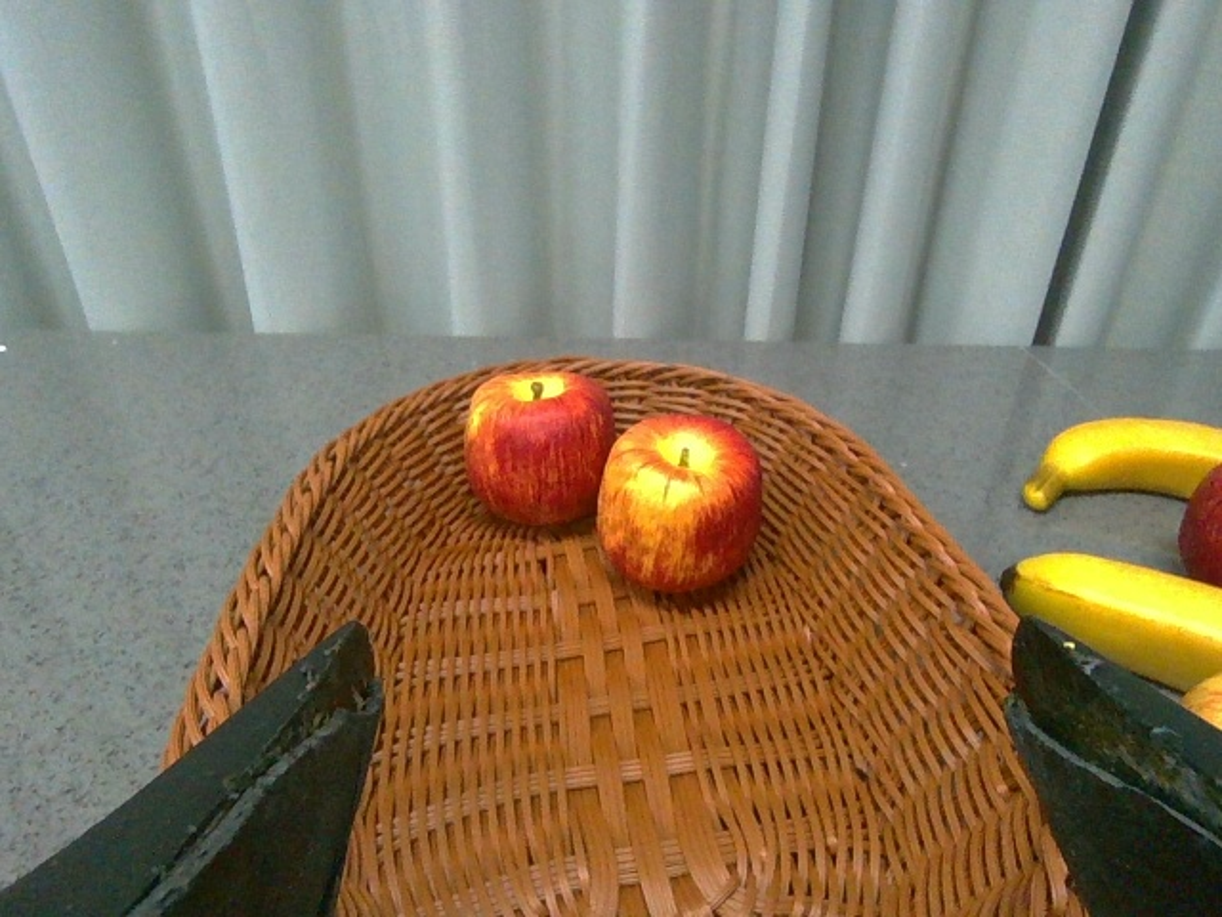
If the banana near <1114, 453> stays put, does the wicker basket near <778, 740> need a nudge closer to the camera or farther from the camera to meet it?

farther

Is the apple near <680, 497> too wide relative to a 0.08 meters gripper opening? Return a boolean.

false

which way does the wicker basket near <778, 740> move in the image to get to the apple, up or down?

up

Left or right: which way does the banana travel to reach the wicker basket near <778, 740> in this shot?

left

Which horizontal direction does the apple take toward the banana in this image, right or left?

right

